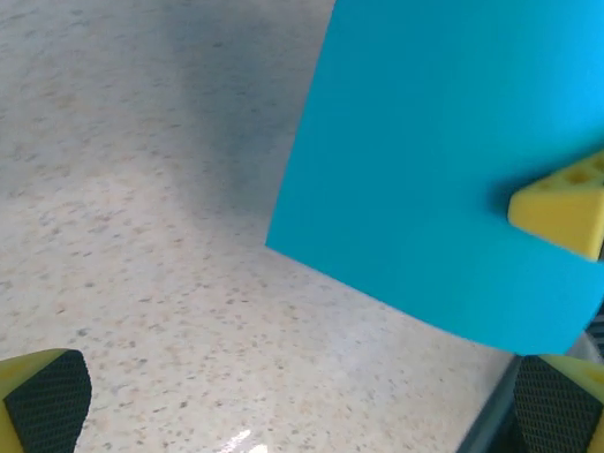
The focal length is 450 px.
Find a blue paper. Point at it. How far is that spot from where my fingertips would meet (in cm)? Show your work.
Where the fingertips would meet: at (301, 372), depth ≈ 9.3 cm
Blue paper: at (468, 76), depth ≈ 18.7 cm
Forward = object depth - fingertip depth = 18.7 - 9.3 = 9.4 cm
Right of the fingertips ≈ 7.1 cm
Down from the fingertips ≈ -8.9 cm
Distance = √(forward² + right² + down²) = √(9.4² + 7.1² + (-8.9)²) = 14.8 cm
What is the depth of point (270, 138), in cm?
37.7
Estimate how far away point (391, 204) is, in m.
0.215
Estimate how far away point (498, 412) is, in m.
0.481
